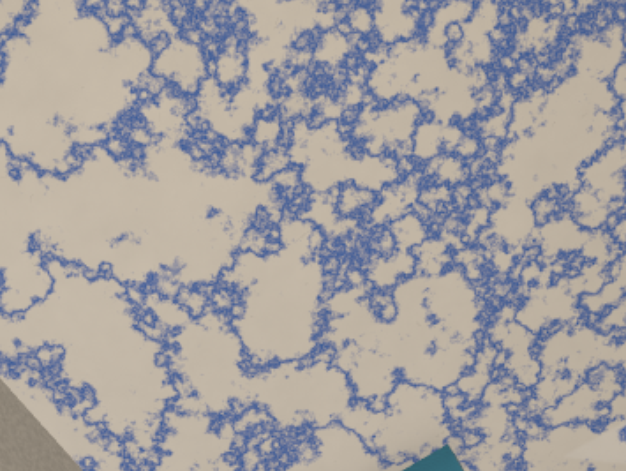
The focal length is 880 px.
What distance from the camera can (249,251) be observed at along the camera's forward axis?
0.87m

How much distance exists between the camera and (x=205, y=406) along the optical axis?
91.8cm

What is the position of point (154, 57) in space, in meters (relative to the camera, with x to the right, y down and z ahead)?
(-0.144, -0.161, 0.800)

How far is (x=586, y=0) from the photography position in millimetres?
847

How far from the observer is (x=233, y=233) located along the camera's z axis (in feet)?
2.83

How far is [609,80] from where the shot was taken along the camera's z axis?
87.3cm

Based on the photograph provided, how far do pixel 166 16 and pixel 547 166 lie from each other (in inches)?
15.44

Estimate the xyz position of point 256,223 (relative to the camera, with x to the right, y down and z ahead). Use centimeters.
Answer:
(-5.6, -1.2, 86.4)

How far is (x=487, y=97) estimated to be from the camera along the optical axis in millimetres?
860

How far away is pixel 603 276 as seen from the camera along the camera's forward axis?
93.8 centimetres

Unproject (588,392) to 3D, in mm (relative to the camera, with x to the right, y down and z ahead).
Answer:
(295, 171, 980)

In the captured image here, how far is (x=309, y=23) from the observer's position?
0.81 m

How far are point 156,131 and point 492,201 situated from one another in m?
0.34

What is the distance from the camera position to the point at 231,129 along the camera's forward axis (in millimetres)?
832
